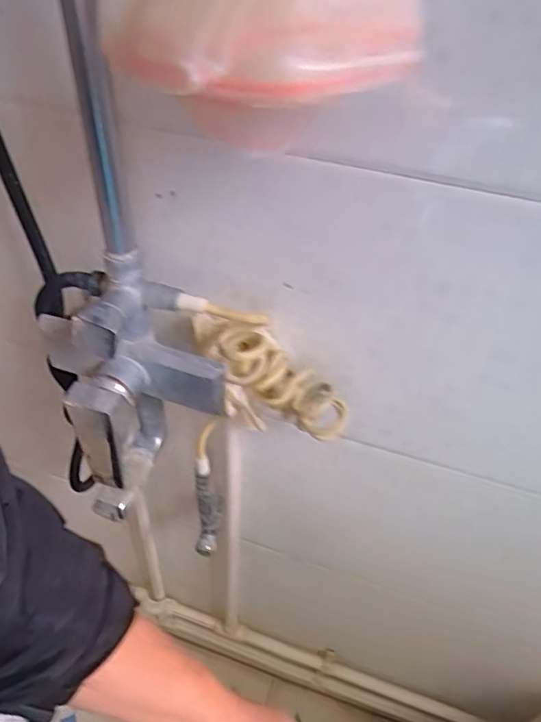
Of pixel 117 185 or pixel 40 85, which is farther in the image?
pixel 40 85

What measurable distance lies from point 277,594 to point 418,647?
23.5cm

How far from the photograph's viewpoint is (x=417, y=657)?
850 millimetres

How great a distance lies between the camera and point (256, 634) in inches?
37.05

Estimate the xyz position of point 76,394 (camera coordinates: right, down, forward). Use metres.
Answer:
(-0.161, 0.028, 0.437)

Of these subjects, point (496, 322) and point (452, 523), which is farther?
point (452, 523)

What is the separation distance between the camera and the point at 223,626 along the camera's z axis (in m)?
0.943

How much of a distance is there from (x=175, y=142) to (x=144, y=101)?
0.036 m

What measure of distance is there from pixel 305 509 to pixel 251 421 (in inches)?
9.29

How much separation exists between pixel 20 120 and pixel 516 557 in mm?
685

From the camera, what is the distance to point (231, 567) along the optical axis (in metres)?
0.835

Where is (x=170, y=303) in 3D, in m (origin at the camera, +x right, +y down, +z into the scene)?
(-0.083, -0.048, 0.437)

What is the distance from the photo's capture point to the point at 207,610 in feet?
3.039

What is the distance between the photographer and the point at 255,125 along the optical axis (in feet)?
0.838

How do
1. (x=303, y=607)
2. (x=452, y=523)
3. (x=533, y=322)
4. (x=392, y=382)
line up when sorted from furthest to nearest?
1. (x=303, y=607)
2. (x=452, y=523)
3. (x=392, y=382)
4. (x=533, y=322)

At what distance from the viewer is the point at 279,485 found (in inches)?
26.59

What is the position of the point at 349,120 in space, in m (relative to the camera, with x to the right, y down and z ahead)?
(0.049, -0.147, 0.323)

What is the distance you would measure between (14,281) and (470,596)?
0.680 meters

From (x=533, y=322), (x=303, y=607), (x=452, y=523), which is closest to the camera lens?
(x=533, y=322)

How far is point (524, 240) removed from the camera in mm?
374

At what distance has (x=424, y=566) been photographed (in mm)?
692

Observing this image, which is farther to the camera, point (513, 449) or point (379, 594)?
point (379, 594)

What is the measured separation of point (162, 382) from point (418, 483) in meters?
0.312
